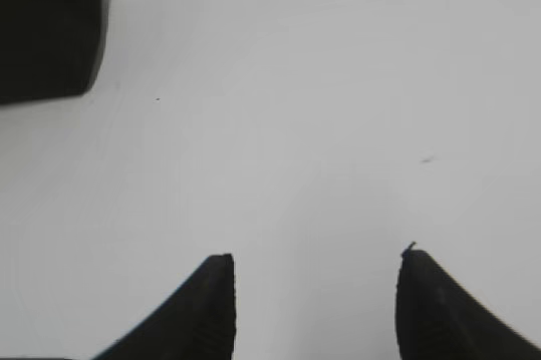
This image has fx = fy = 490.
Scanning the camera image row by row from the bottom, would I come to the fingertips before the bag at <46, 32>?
yes
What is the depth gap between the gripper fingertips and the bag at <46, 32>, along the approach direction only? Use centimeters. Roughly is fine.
approximately 30 cm
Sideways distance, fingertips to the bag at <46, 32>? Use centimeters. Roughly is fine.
20 cm to the left
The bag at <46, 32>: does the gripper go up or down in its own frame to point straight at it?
up
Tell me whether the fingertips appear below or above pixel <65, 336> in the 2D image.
above
